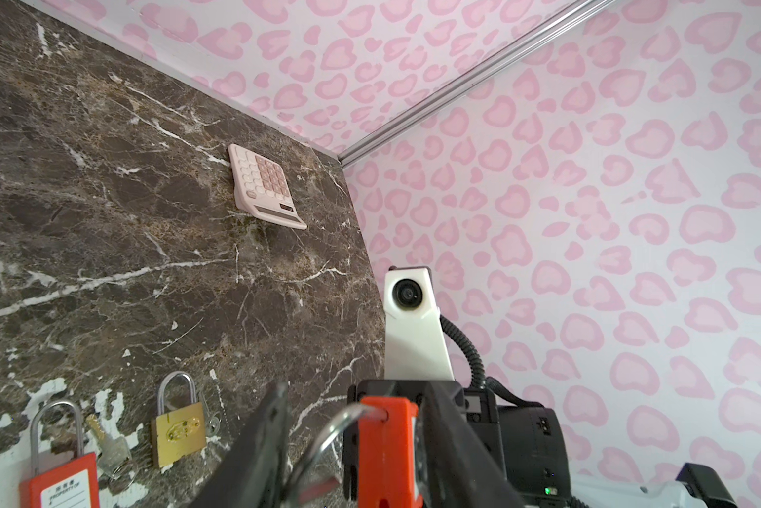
Prompt: If paper is unrolled rightward across the image from beyond both, which of the orange lock located at (62, 488) or the brass lock located at (177, 428) vanishes under it second?
Response: the brass lock

Prompt: Which half of the picture would contain the small key located at (115, 461), right or left, after a flip that keeps the top and bottom edges where they are?
Response: right

Prompt: If the brass lock located at (177, 428) were pushed sideways toward the image's middle, would it go left or right?
Response: right

Prompt: If the photo were rotated 360 degrees, which side would the small key located at (115, 461) end up on, right or left?
Response: left

